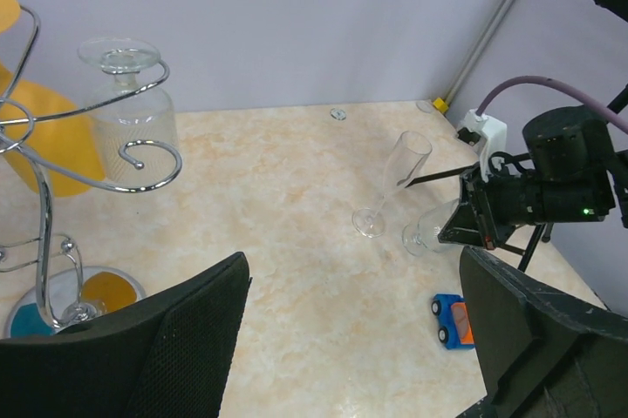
(1) What's the along-axis gap between the gripper tips and the rack near (x=0, y=144)? Tell me briefly.
Solution: About 10.9 cm.
(2) How far laterally do the gripper fingers have to travel to be aligned with the rack near (x=0, y=144)? Tell me briefly.
Solution: About 23.6 cm left, I think.
